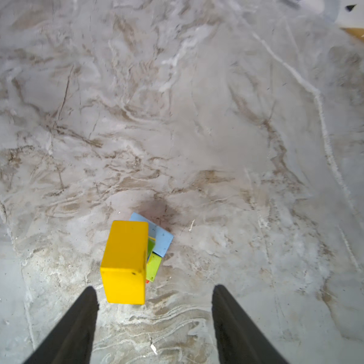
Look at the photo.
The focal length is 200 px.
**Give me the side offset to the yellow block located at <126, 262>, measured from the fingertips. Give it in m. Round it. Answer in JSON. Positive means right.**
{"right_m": -0.02}

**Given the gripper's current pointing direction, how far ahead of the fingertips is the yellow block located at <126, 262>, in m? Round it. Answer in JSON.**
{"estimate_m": 0.04}

